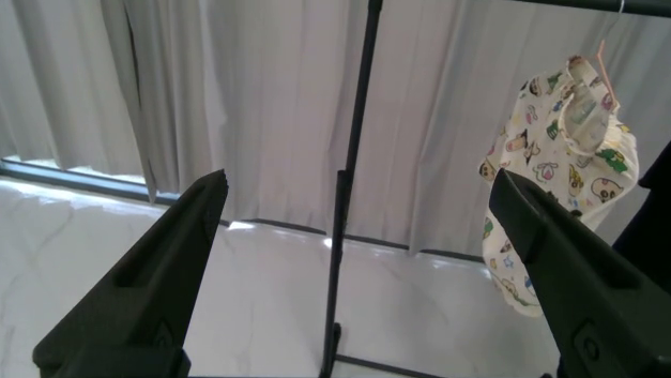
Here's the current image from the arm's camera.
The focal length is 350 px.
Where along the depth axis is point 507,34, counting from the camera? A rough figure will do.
About 125 cm.
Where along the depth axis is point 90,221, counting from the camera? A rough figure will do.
About 166 cm.
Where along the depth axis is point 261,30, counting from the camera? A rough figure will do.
About 137 cm.
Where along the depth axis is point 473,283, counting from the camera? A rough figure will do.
About 159 cm.
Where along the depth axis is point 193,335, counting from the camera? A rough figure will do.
About 120 cm.
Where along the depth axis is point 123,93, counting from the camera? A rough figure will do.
About 137 cm.
